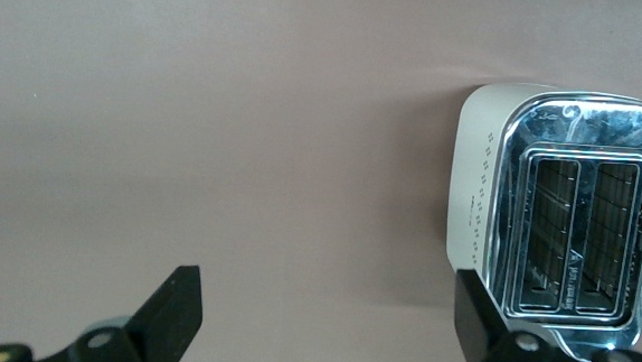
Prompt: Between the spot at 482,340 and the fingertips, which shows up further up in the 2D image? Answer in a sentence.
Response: The fingertips are further up in the 2D image.

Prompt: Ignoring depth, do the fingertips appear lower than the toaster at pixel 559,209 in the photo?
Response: Yes.

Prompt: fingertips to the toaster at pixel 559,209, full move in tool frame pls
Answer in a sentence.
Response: Move the gripper 19.1 cm to the right, 4.5 cm down and 21.6 cm forward.

